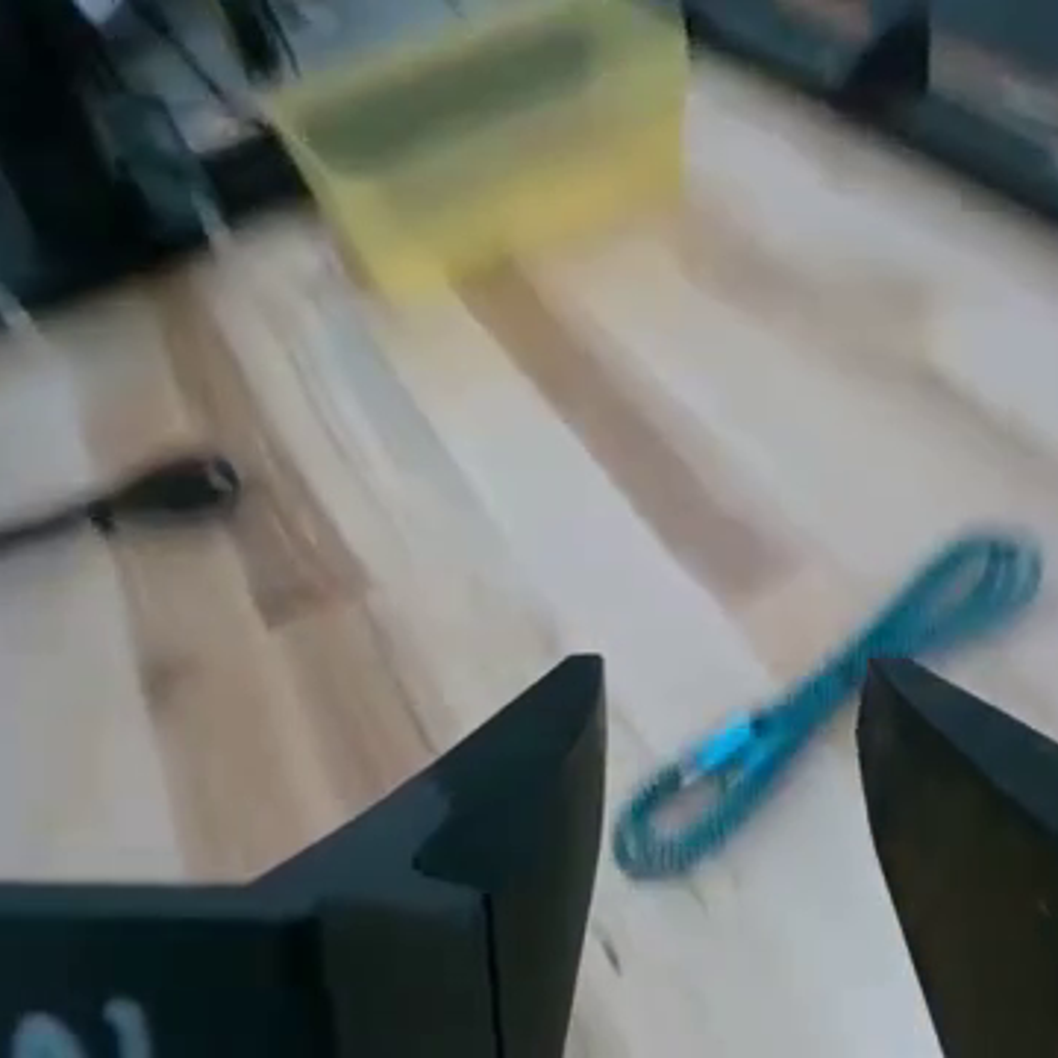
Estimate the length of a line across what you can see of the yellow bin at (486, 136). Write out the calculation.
Actual size ≈ 18.4 cm
Opposite edges: (321, 201), (686, 69)
Apparent size = √((686 - 321)² + (201 - 69)²) = 388 px
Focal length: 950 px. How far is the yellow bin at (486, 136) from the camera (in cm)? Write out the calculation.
Distance from the camera = focal length · actual size / apparent size = 950 · 18.4 / 388 = 45.1 cm
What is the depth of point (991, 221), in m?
0.426
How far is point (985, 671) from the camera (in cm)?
27.9
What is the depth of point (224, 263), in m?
0.503
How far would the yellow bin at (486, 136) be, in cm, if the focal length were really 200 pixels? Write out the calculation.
Distance from the camera = focal length · actual size / apparent size = 200 · 18.4 / 388 = 9.5 cm
